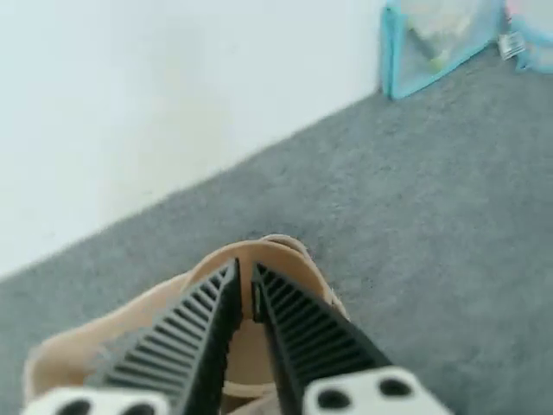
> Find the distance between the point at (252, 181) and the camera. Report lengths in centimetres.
It's roughly 39.6 cm from the lens.
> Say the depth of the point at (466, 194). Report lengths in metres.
0.376 m from the camera.
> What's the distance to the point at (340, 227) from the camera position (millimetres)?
362 mm, roughly.
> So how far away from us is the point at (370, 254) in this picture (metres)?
It's about 0.346 m away.
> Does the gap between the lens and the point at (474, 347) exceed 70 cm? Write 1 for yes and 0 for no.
0
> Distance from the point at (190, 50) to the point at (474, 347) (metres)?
My estimate is 0.352 m.
